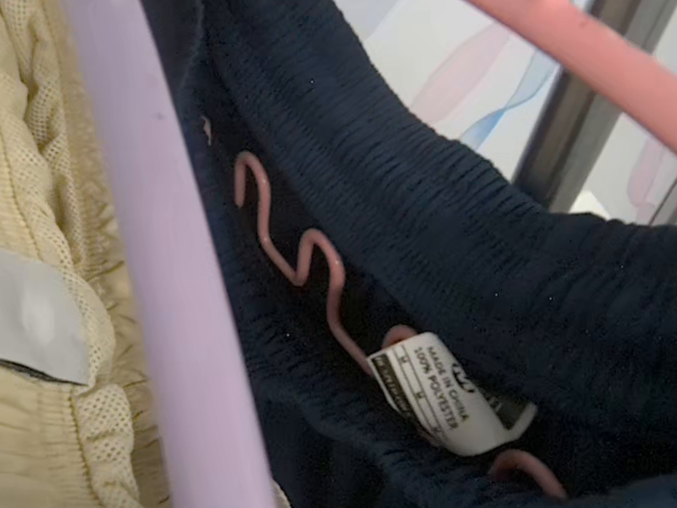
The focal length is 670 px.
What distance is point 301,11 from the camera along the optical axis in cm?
21.9

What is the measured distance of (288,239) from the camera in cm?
22.0

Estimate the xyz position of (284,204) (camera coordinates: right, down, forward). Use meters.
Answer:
(-0.019, -0.014, 0.219)

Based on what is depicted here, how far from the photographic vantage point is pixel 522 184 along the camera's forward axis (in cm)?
21.6

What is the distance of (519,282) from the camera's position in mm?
178

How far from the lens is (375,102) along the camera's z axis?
0.699ft

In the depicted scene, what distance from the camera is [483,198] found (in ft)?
0.632

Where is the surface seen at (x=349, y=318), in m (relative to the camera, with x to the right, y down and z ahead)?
(0.001, 0.019, 0.205)

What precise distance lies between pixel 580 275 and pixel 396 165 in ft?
0.185

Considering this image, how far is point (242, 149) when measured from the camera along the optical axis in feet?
0.750

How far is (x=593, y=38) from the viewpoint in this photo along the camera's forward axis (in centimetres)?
13.6

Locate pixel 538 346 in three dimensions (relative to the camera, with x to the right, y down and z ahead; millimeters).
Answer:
(45, 21, 173)

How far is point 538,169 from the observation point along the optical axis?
0.695 feet
